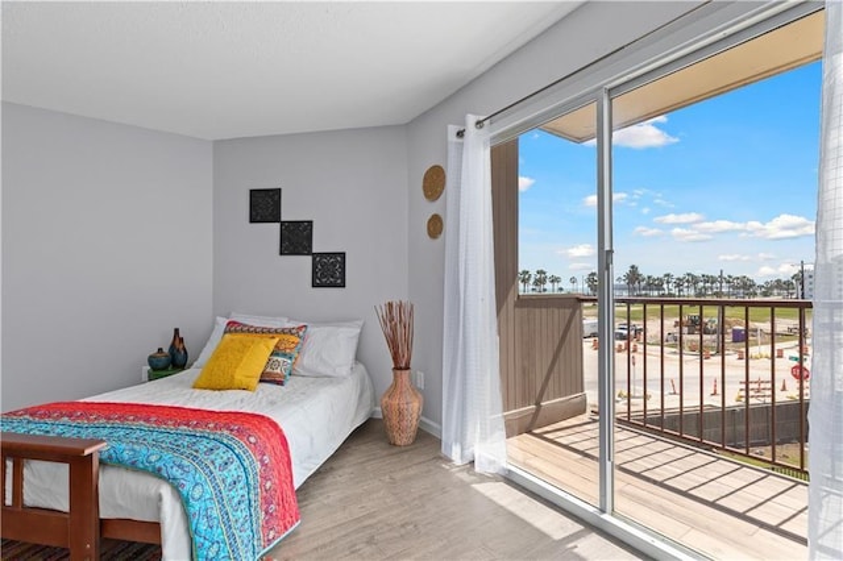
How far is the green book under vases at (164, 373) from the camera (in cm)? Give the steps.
Opposite edges: (141, 371), (182, 371)
Physical size ~ 33.7 cm
Size in pixels = 182 - 141 = 41 px
Focal length ~ 440 px
Depth = focal length * physical size / size in pixels = 440 * 33.7 / 41 = 361.7 cm
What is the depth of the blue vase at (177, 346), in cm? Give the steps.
Opposite edges: (174, 328), (182, 369)
Physical size ~ 35.5 cm
Size in pixels = sqrt((182 - 174)**2 + (369 - 328)**2) = 42 px
Depth = focal length * physical size / size in pixels = 440 * 35.5 / 42 = 371.9 cm
